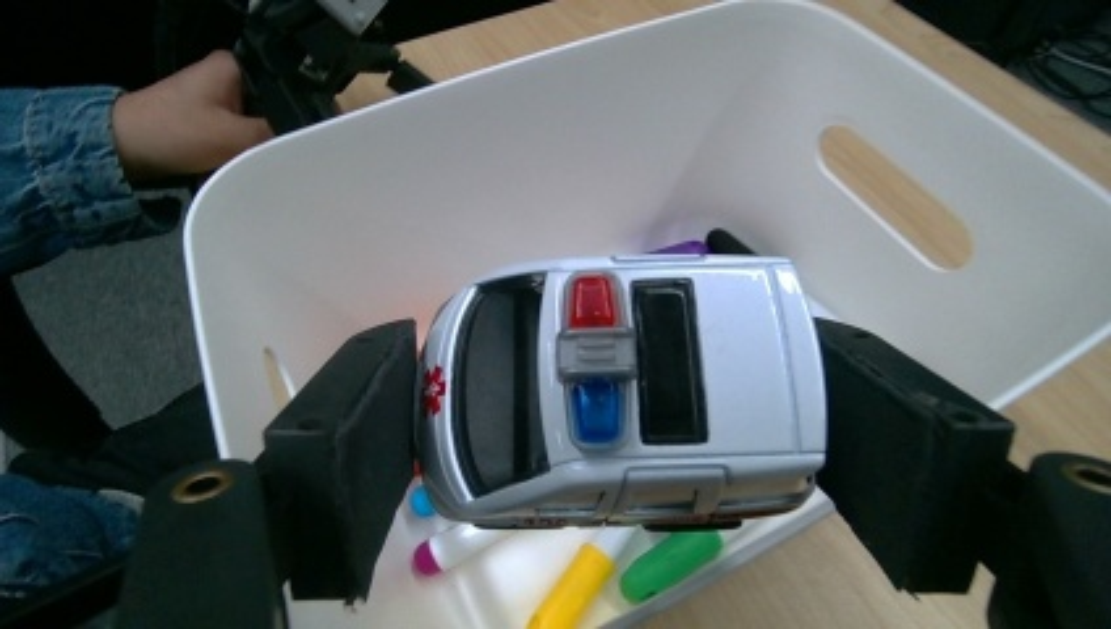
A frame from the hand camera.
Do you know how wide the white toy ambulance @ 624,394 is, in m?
It's about 0.039 meters across.
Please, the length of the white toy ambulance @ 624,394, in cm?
Around 5.8 centimeters long.
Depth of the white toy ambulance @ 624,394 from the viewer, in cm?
Roughly 7.7 centimeters.
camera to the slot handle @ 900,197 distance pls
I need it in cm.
Close to 37.6 centimeters.
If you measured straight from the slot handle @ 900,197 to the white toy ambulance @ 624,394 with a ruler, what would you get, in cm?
About 38.2 centimeters, straight-line.
